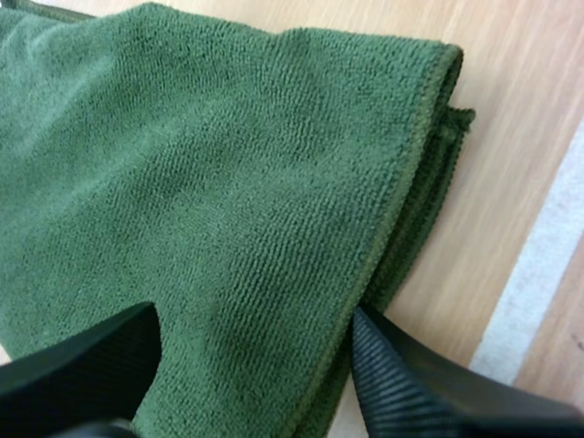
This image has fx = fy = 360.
Distance between the spot at column 452, row 241 and the spot at column 434, row 133 please
(Unit: metres)
About 0.038m

Distance between the spot at column 319, row 263 and the spot at column 545, row 127 please
(Unit: metres)
About 0.084m

Distance between the spot at column 314, row 38 and the spot at column 31, row 186 please
(Unit: metres)
About 0.185m

Range to the spot at column 434, row 133 in metres?
About 0.122m

Is it more than 0.1m from the camera to the spot at column 314, row 38? True or false?
True

Is the spot at column 452, row 241 at less than 0.15m from the camera? True or false?
True

